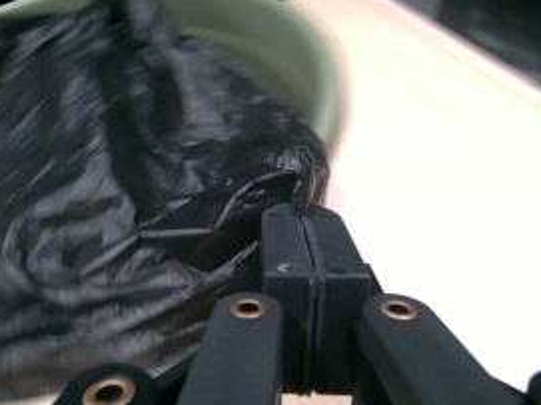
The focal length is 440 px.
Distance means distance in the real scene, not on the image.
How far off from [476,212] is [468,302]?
0.086 metres

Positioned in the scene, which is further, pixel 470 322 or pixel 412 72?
pixel 412 72

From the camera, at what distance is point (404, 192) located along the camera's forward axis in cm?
38.4

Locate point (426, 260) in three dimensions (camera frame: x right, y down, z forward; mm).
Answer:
(120, 45, 339)

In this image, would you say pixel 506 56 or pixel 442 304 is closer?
pixel 442 304

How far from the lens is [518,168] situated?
1.288 feet

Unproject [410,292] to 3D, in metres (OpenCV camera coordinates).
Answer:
(0.103, 0.066, 0.322)

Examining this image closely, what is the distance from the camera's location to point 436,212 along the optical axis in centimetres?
36.8

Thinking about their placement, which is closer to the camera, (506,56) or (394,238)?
(394,238)

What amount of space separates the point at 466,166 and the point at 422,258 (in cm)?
11.2

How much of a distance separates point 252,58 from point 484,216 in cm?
23.8

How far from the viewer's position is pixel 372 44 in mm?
538

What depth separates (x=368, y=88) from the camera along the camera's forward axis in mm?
480

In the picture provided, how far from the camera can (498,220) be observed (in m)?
0.359

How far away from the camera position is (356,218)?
0.369 m

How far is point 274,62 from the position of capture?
229 mm

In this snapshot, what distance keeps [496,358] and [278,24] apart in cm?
25.0
